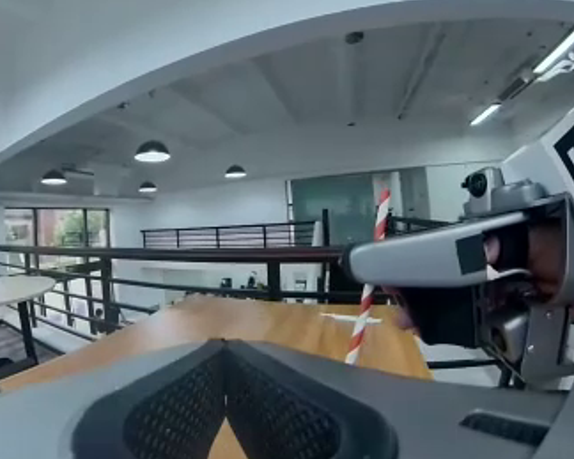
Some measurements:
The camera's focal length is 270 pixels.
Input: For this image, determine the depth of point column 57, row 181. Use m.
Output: 4.012
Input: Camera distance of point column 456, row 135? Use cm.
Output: 615.4
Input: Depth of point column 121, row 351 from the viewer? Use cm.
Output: 70.5
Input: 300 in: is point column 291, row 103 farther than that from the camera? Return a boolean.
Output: False
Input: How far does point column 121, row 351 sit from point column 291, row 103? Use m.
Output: 5.715
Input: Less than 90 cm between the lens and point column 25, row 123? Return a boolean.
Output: False
